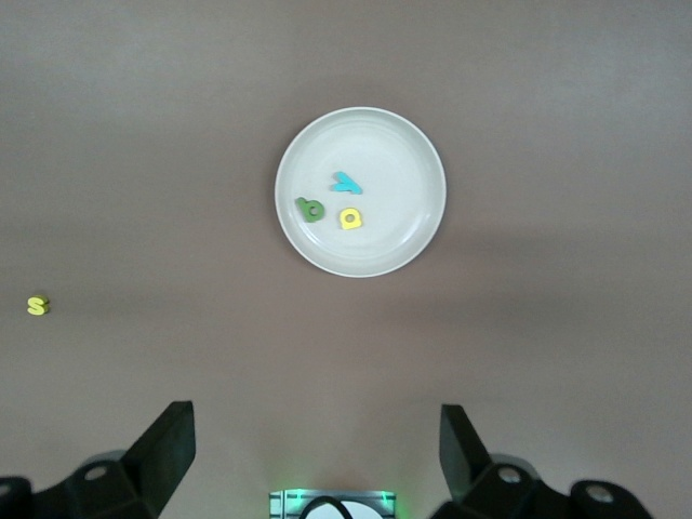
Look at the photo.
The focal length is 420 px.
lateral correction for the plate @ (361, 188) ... Right
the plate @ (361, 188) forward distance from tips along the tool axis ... 0.354 metres
